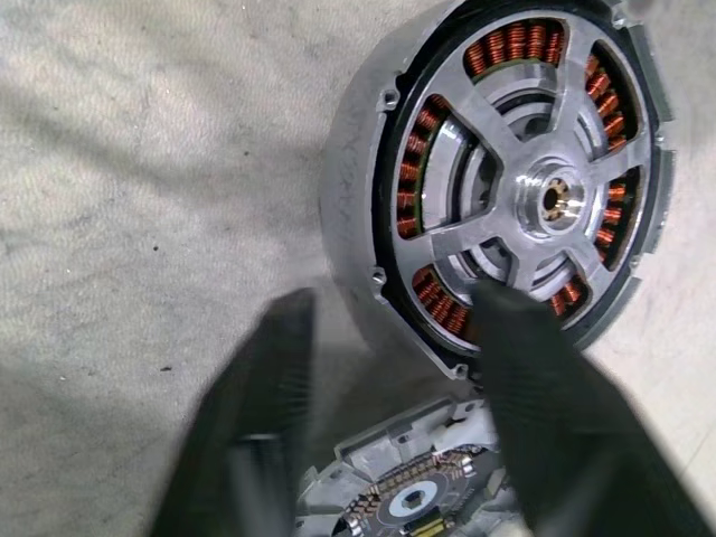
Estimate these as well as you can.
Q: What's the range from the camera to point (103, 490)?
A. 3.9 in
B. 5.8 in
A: A
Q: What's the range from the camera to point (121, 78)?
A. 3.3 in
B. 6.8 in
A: A
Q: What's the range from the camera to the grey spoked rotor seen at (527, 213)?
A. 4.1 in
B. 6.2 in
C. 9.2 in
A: A
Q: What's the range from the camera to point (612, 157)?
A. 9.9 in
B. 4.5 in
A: B
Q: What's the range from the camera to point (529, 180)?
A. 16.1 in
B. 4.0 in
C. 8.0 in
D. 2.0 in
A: B
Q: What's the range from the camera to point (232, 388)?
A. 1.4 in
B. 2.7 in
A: B
